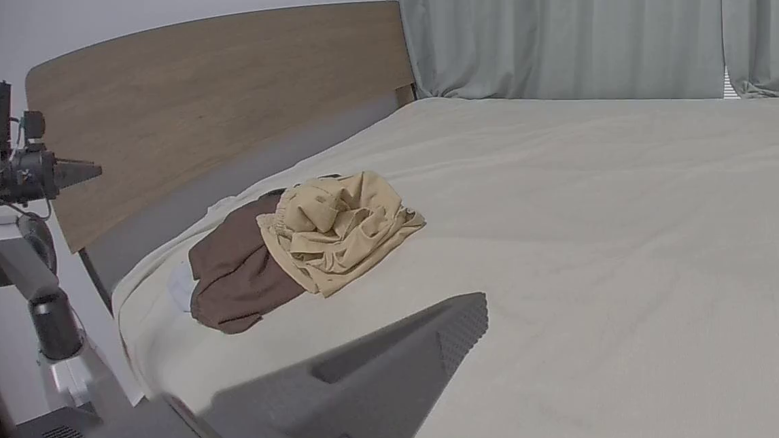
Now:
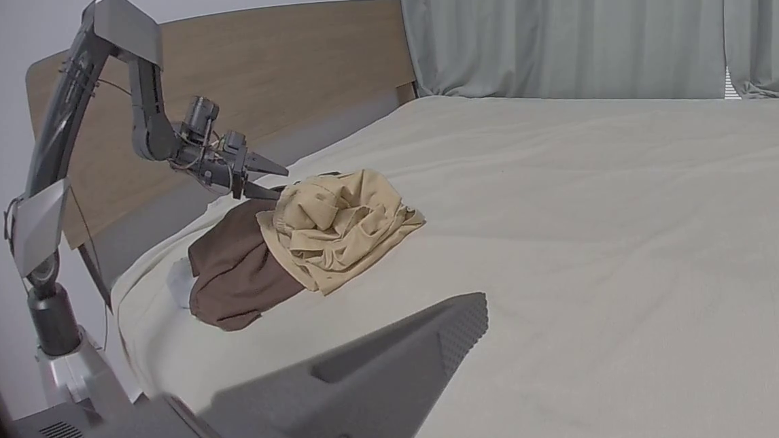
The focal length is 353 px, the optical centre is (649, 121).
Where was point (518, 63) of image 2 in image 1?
[517, 64]
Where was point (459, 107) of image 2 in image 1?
[459, 109]
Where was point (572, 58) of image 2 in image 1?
[570, 59]
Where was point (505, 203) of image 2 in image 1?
[505, 204]
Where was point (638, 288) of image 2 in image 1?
[638, 288]
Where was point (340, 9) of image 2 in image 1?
[339, 11]
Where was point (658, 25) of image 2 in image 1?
[656, 25]
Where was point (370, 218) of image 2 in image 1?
[371, 220]
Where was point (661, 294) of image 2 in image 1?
[660, 294]
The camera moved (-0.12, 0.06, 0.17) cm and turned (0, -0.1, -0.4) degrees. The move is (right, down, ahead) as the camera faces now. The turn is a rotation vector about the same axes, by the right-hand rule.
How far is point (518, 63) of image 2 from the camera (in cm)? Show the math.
Match in image 1: (517, 64)
Lens distortion: small
With the camera's turn undone = (517, 64) rotated by (0, 0.1, 0.4) degrees = (518, 63)
Shift in x = 518 - 518 = 0 px, too small to triangulate
Depth by eye ~ 146.7 cm
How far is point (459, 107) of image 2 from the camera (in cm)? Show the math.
Match in image 1: (459, 109)
Lens distortion: too large to triangulate
Depth by eye ~ 133.6 cm
